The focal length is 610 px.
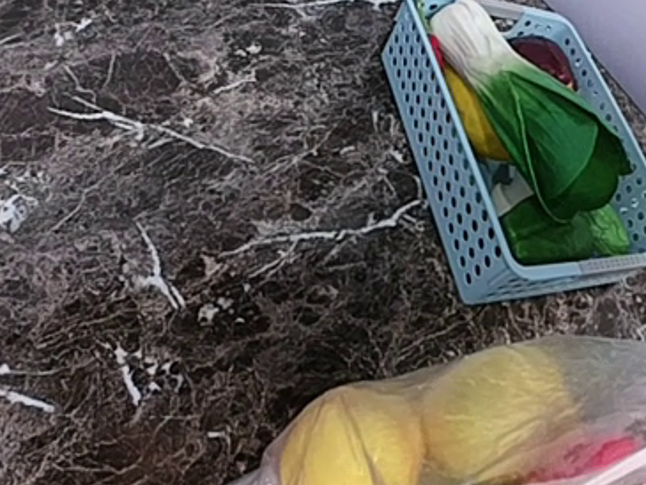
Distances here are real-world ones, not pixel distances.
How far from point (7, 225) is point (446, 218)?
0.333 meters

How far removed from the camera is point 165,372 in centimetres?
38.0

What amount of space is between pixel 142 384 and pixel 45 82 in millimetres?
255

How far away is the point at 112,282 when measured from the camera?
397 mm

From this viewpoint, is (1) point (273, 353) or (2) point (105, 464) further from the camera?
(1) point (273, 353)

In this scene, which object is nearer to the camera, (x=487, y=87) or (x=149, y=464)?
(x=149, y=464)

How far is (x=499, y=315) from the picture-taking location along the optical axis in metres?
0.479

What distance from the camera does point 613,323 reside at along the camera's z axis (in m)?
0.515

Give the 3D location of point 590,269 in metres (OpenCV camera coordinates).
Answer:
(0.198, 0.022, 0.421)

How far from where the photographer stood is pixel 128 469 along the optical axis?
1.129 ft

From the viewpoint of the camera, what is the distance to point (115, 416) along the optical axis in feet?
1.170

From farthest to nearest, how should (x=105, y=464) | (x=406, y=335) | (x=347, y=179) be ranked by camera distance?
1. (x=347, y=179)
2. (x=406, y=335)
3. (x=105, y=464)

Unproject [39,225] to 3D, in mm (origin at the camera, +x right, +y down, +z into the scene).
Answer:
(-200, -9, 397)

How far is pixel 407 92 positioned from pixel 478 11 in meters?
0.100

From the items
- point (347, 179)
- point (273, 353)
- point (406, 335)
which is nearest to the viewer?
point (273, 353)

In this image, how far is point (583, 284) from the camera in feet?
1.625

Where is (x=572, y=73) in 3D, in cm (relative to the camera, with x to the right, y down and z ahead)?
(25.1, -17.1, 56.1)

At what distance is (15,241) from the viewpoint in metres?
0.386

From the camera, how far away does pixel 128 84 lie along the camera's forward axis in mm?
474

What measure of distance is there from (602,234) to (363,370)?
255 millimetres

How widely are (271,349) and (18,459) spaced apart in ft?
0.604

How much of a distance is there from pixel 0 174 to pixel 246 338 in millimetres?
217
